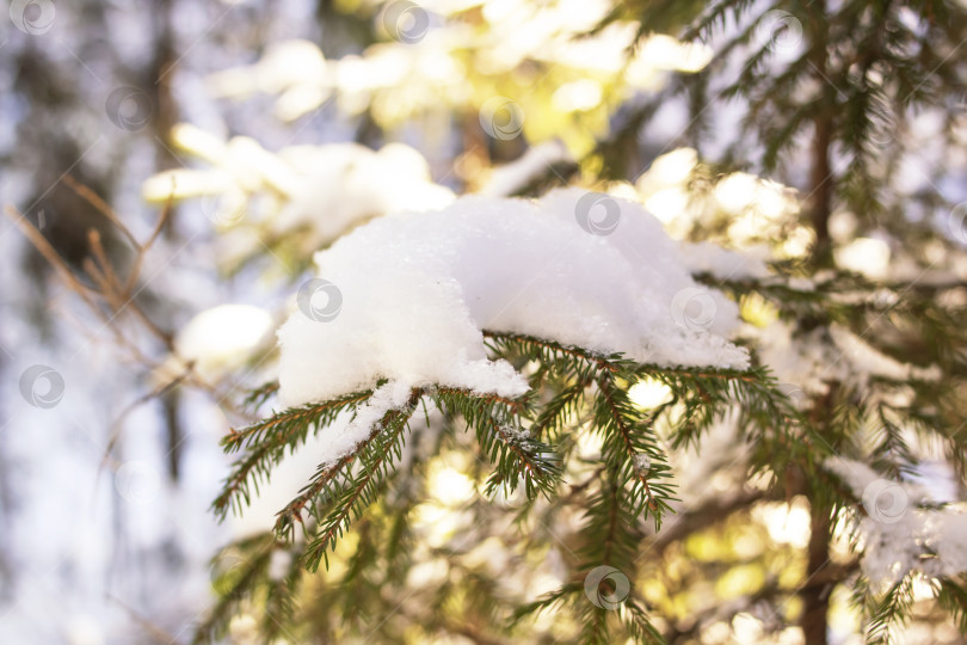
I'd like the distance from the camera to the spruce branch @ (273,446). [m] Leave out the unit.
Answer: 0.401
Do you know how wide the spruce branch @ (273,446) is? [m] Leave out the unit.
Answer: 0.041
